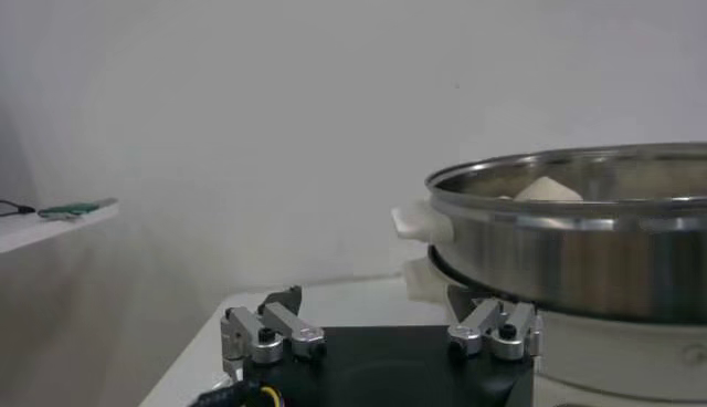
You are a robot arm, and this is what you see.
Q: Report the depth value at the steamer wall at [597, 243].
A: 21.0 centimeters
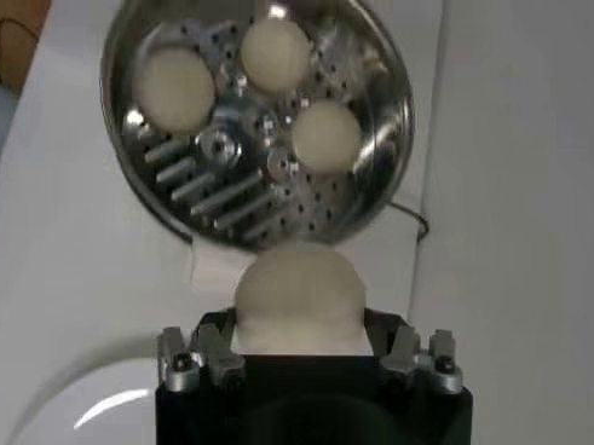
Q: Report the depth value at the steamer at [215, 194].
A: 40.3 centimeters
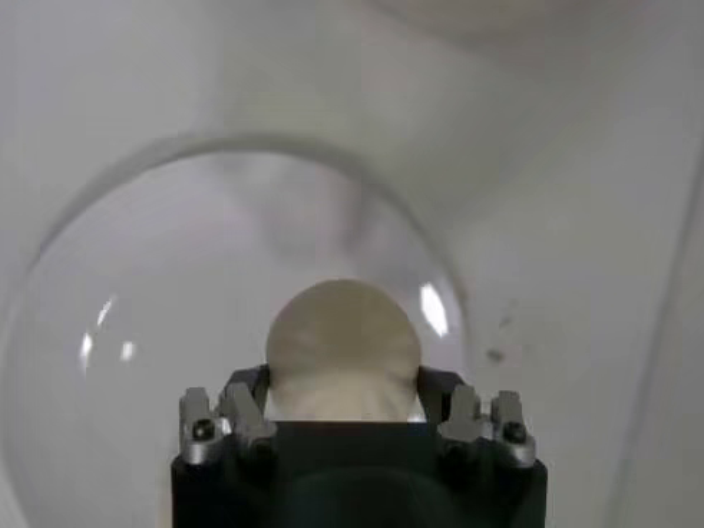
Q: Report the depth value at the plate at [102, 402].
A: 30.6 centimeters
